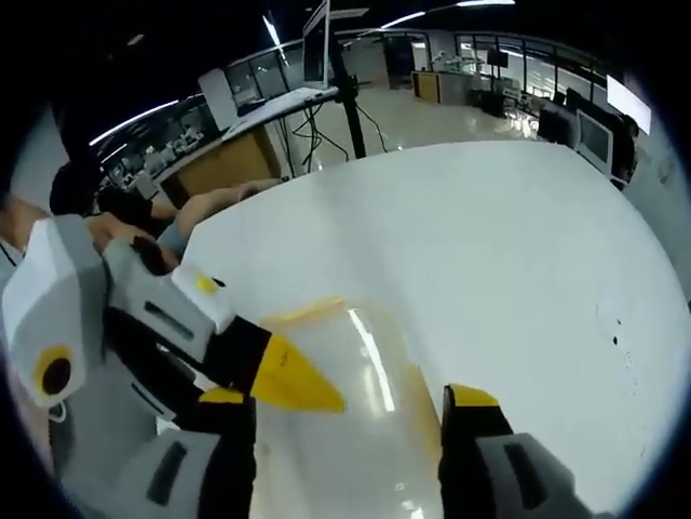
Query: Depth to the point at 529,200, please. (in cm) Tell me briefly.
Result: 27.2 centimeters from the camera.
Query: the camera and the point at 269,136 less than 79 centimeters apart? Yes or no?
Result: no
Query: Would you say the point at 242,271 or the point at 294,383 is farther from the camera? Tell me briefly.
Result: The point at 242,271 is more distant.
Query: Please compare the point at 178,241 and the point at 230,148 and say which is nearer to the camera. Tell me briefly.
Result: It's the point at 178,241.
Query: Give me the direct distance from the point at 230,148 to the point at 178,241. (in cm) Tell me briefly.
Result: Somewhere around 112.8 centimeters.
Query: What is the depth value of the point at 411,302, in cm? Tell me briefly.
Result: The depth is 21.8 centimeters.
